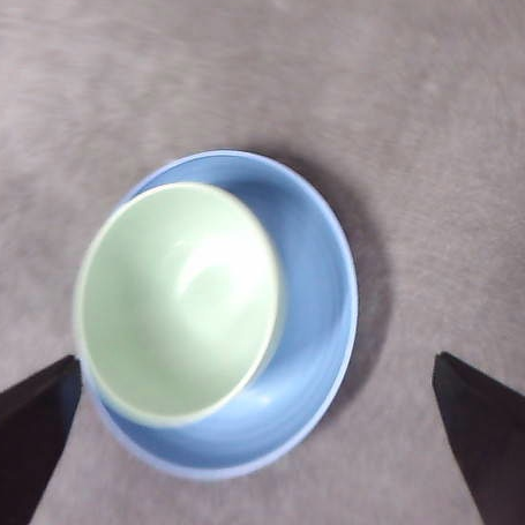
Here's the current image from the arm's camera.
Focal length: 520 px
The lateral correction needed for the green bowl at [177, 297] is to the left.
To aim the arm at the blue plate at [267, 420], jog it zero inches right and five inches down.
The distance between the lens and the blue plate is twelve inches.
